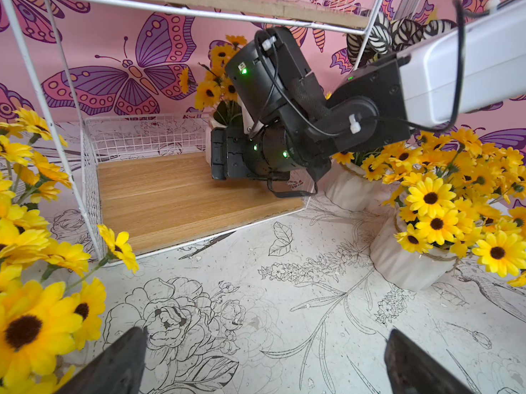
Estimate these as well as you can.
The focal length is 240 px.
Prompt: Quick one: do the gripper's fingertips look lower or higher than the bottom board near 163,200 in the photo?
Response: lower

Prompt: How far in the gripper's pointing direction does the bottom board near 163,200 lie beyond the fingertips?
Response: 25.5 centimetres

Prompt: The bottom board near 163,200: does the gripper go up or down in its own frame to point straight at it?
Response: down

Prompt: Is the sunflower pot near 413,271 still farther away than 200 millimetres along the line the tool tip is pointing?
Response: no

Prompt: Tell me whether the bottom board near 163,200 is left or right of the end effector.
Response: left

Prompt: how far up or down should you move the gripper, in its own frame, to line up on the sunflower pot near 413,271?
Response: down by 11.9 centimetres

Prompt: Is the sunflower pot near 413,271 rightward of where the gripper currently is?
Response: yes

